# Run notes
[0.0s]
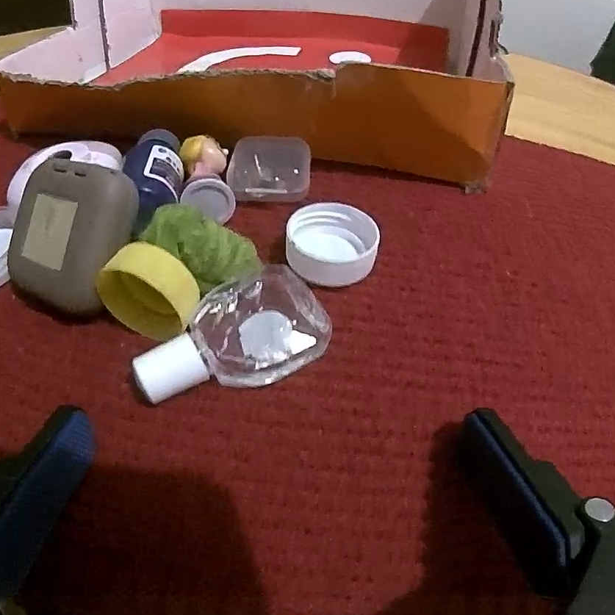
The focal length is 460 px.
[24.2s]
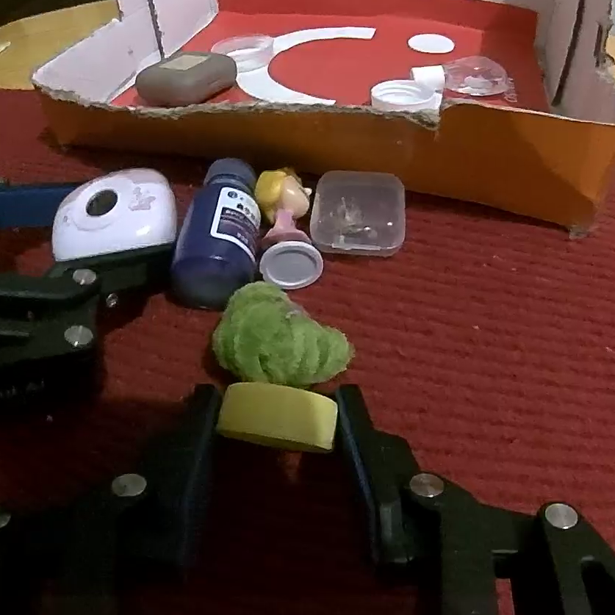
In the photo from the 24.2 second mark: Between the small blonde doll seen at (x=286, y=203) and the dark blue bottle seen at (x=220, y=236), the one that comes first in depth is the dark blue bottle.
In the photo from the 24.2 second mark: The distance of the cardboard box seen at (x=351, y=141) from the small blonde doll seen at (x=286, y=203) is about 3.2 centimeters.
